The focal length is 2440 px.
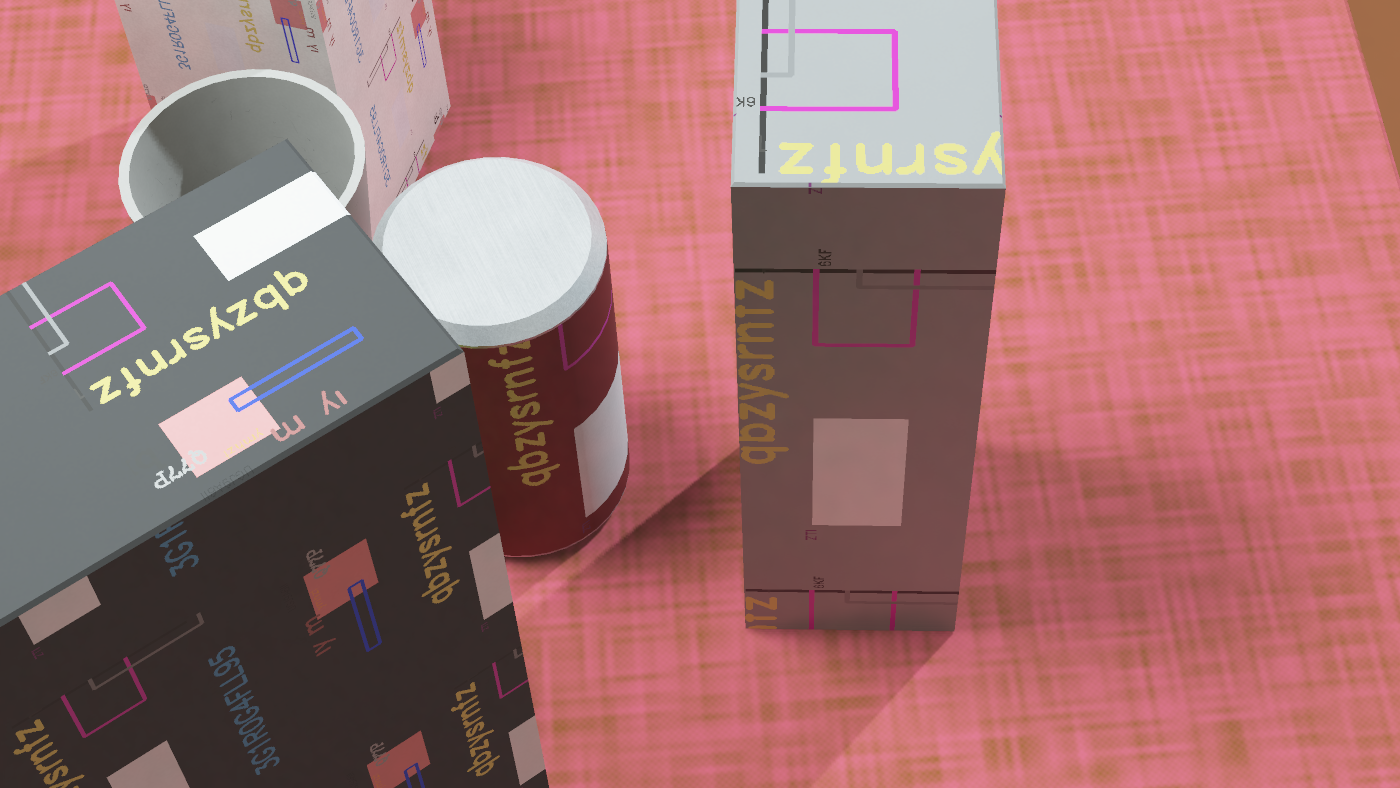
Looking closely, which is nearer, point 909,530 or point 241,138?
point 909,530

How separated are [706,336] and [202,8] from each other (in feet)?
0.633

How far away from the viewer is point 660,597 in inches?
29.58

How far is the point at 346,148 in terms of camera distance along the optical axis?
72.8 cm

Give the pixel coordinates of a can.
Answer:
[524, 336]

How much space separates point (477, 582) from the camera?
48.4 cm

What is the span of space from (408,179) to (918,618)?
0.789 ft

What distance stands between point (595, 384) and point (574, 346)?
0.089 ft

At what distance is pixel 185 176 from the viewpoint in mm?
741

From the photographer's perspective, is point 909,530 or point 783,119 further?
point 909,530

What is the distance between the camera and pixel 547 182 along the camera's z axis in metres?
0.687

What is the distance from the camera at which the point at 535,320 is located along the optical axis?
0.662 m

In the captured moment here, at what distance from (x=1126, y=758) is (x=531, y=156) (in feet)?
0.970

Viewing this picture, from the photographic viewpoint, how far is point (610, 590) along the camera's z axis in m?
0.753

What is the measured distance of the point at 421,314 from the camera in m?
0.428

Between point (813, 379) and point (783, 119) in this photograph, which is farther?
point (813, 379)

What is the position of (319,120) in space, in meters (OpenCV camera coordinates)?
(-0.114, -0.082, 0.732)

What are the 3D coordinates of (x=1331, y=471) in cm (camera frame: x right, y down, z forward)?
(19.9, 2.4, 76.9)
